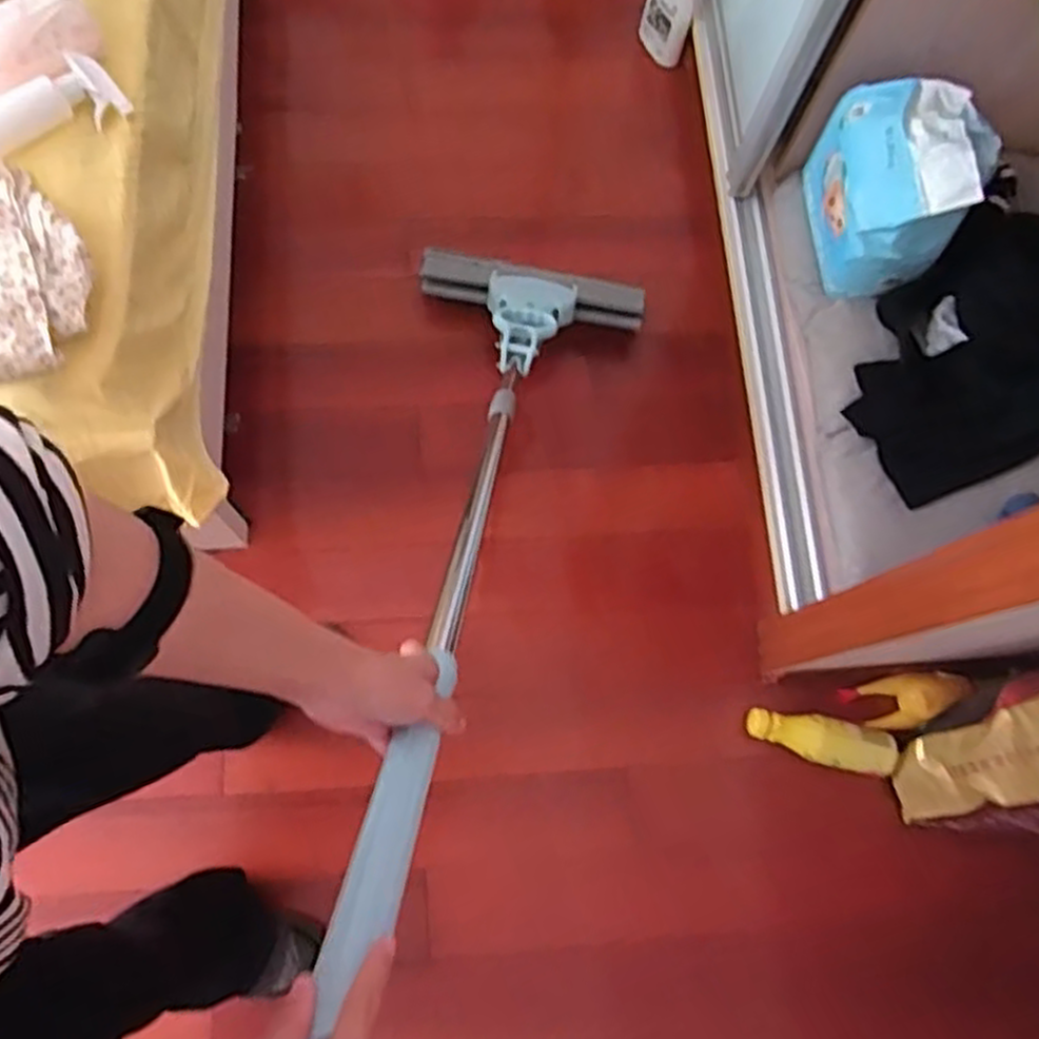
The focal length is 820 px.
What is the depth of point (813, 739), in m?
1.218
